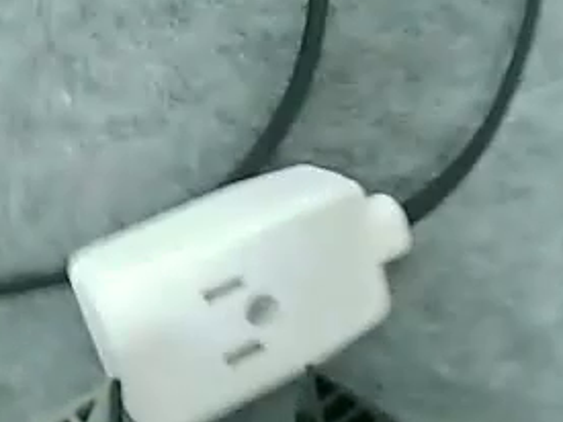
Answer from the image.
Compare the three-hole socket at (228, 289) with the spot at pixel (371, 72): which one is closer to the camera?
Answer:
the three-hole socket at (228, 289)
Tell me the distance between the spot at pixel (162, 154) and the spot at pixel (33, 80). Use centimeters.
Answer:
2.8 cm
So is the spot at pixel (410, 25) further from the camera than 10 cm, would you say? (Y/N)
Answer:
Y
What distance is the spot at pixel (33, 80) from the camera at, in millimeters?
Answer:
176 mm
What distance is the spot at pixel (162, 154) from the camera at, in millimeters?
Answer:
178 mm
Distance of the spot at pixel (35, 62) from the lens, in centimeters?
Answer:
17.7 cm
